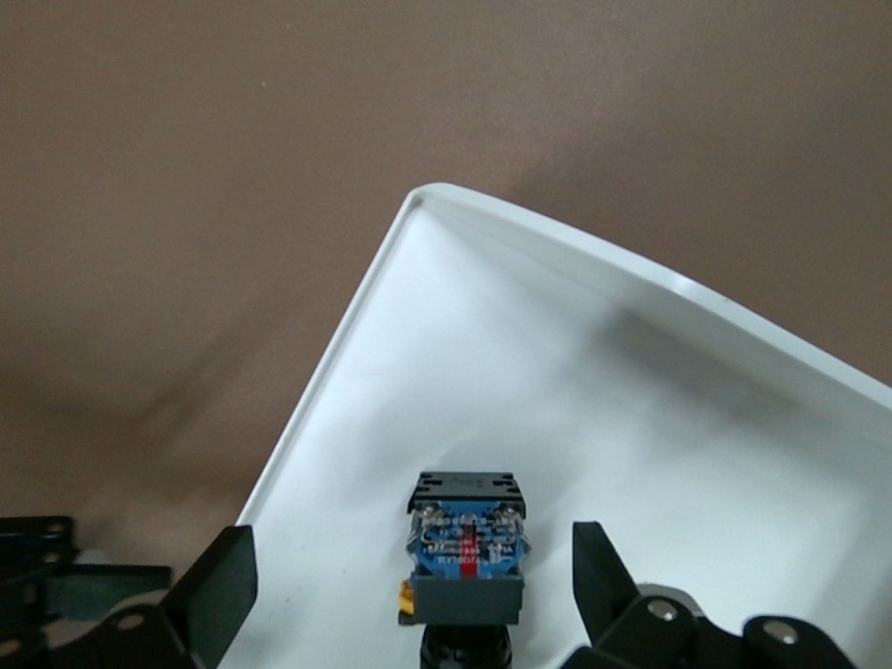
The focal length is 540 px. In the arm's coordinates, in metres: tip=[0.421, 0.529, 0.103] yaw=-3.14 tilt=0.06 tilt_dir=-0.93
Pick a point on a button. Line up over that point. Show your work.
Button: pixel (407, 606)
Spot straight below the gripper: (413, 533)
Gap right in the picture ≈ -0.003 m
Gap up in the picture ≈ -0.024 m
Picture right, in the arm's axes = (cos(yaw), sin(yaw)) = (cos(-3.14), sin(-3.14)) = (-1.000, -0.002)
Picture up, in the arm's axes = (-sin(yaw), cos(yaw)) = (0.002, -1.000)
Move = gap right × picture right + gap up × picture up = -0.003 × (-1.000, -0.002) + (-0.024) × (0.002, -1.000) = (0.003, 0.024) m
New position = tip + move = (0.421, 0.529) + (0.003, 0.024) = (0.424, 0.553) m
Length of the move = √(0.003² + 0.024²) = 0.024 m
Lined up to begin with (within 0.02 m)? 0.024 ≥ 0.02, so no
